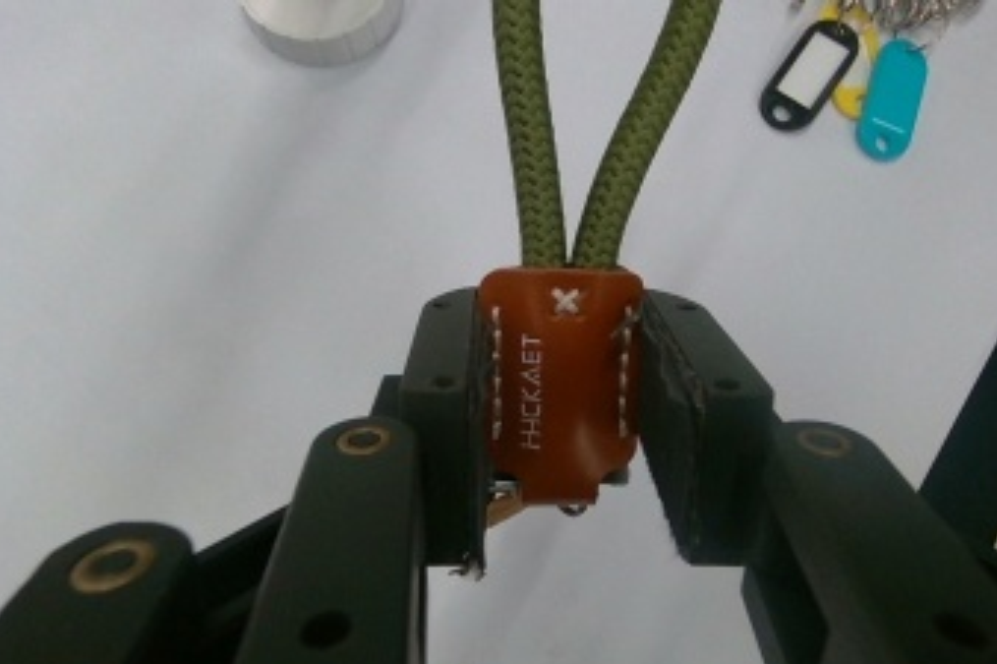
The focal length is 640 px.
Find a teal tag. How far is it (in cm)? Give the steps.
Position in the image: (895, 95)
Opposite edges: (877, 158), (910, 42)
Span in pixels = √((910 − 877)² + (158 − 42)²) = 121 px
Actual span ≈ 4.8 cm
Depth = focal length × actual span / span in pixels = 640 × 4.8 / 121 = 25.4 cm
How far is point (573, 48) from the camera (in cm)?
23.9
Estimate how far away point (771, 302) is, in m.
0.232
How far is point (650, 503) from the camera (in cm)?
22.1
